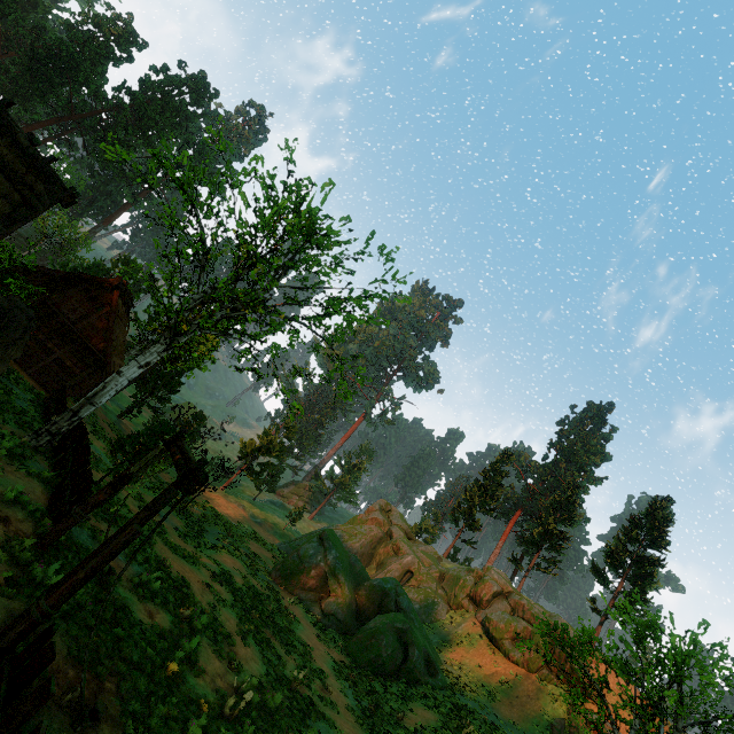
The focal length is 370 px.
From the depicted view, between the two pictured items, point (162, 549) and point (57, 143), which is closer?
point (162, 549)

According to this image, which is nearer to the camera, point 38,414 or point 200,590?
point 200,590

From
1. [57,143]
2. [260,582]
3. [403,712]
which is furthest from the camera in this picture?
[57,143]

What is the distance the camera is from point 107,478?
65.1ft

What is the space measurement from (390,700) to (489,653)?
1195cm

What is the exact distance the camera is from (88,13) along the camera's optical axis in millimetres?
53281

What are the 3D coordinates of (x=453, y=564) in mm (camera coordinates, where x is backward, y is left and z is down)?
(-41000, -9673, 22102)

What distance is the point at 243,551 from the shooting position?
88.0 feet

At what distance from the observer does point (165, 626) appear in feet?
32.6

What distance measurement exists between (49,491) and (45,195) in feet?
39.2

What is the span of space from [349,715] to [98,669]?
12.9 m

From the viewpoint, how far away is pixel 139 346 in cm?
3506

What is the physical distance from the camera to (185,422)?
37.4 metres

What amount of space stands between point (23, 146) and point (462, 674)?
37.7 m

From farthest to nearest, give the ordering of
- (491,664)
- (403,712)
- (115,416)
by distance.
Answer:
(115,416)
(491,664)
(403,712)

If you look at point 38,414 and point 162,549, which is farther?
point 38,414

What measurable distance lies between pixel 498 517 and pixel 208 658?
62.8 metres

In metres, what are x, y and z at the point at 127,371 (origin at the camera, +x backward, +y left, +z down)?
(-14.42, 9.40, 0.16)

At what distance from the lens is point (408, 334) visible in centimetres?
7956

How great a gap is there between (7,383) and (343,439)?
60.8 metres

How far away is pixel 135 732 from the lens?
6293 mm

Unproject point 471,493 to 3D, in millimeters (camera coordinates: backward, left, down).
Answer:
(-45938, -13135, 15863)

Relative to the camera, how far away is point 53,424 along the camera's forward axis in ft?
43.4
